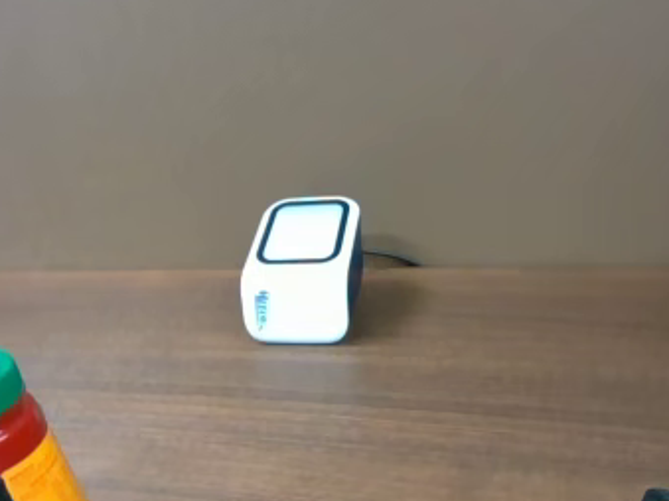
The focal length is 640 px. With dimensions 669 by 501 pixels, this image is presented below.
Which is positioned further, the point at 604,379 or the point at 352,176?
the point at 352,176

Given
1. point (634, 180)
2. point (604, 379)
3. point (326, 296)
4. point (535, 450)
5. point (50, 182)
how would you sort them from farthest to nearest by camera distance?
point (50, 182)
point (634, 180)
point (326, 296)
point (604, 379)
point (535, 450)

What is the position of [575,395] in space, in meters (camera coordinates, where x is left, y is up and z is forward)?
(-0.157, -0.095, 0.416)

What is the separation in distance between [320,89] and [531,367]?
0.31 m

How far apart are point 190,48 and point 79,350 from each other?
297 mm

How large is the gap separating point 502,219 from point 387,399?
246mm

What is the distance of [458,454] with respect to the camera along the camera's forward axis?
376mm

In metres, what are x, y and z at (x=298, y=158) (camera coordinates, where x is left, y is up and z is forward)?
(0.035, 0.089, 0.629)

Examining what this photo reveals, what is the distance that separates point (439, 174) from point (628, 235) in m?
0.18

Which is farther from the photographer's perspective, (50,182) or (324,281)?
(50,182)

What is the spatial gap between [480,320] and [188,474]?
26.4cm

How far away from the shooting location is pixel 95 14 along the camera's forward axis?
618 mm

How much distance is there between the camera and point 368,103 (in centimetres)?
59.2

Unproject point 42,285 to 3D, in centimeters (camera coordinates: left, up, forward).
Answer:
(33.0, -3.9, 71.6)

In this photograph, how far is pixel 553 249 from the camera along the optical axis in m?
0.61

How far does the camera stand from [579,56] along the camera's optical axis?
0.54 m

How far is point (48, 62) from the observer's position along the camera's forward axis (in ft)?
2.13

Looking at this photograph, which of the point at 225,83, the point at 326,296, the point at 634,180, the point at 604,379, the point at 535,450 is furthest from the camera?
the point at 225,83

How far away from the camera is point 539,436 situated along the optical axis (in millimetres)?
382

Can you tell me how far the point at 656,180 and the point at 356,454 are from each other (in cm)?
36.6

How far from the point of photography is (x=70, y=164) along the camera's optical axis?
2.276 ft

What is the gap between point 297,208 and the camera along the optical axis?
57.1cm

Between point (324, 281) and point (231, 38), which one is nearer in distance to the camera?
point (324, 281)
